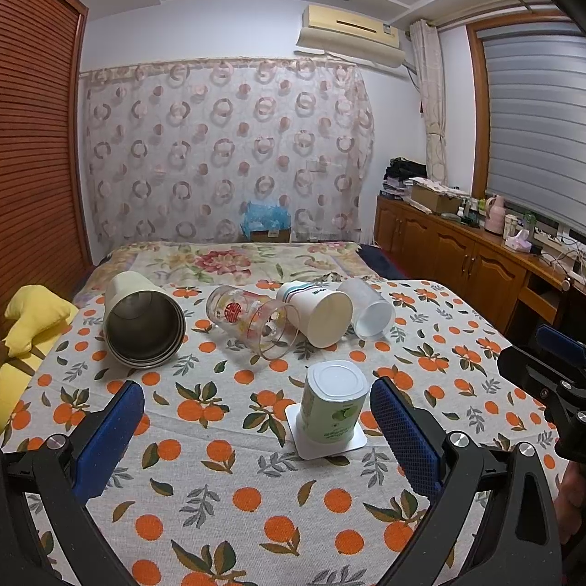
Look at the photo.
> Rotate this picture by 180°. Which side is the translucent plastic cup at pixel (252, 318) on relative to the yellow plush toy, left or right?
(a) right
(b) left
b
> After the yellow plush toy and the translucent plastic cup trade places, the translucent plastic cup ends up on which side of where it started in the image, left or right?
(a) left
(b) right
a
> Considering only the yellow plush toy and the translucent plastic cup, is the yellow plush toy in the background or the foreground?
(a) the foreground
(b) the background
b
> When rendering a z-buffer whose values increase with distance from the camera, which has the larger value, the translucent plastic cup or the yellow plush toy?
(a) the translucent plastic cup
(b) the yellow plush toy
b
